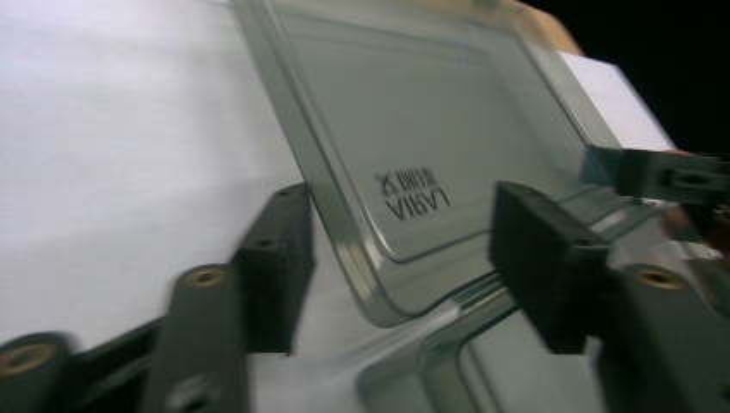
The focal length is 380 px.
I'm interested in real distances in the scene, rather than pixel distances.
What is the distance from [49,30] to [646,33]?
42.82 inches

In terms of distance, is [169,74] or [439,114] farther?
[439,114]

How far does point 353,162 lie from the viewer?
128 millimetres

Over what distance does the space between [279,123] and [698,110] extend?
1.00 m

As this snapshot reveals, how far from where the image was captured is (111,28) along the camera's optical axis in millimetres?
111

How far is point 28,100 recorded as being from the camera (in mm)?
91

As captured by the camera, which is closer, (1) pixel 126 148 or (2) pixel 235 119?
(1) pixel 126 148

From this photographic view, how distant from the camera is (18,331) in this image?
72 millimetres

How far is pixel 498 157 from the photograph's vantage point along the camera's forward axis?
20.0 centimetres

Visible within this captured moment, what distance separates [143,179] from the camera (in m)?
0.10

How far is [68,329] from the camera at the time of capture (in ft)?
0.25

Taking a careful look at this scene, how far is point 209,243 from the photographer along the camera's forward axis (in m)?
0.10

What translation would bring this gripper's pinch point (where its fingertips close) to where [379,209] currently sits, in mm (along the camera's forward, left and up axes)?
(11, 5, 1)

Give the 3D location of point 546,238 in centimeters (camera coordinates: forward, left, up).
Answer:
(7.4, -3.6, -0.6)

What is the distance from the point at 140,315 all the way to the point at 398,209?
0.08 metres

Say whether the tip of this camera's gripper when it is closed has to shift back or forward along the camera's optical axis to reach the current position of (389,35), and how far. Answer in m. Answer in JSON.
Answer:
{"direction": "forward", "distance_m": 0.083}

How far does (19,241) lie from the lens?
78 millimetres

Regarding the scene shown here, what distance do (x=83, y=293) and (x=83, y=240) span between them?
12 mm

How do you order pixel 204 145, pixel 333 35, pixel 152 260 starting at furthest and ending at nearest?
pixel 333 35 → pixel 204 145 → pixel 152 260

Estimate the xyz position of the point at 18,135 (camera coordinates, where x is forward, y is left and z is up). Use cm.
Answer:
(8.6, 8.1, 1.7)

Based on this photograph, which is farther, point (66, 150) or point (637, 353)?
point (66, 150)

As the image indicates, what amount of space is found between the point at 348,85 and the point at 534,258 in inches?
4.17

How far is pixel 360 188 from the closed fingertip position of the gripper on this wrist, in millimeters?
17

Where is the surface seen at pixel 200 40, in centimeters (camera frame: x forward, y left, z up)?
(12.8, 5.6, 5.7)

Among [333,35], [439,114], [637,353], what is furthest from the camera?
[439,114]

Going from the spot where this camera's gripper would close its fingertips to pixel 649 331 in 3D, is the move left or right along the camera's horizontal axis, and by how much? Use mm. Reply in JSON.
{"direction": "right", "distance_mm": 30}

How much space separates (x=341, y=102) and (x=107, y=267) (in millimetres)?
95
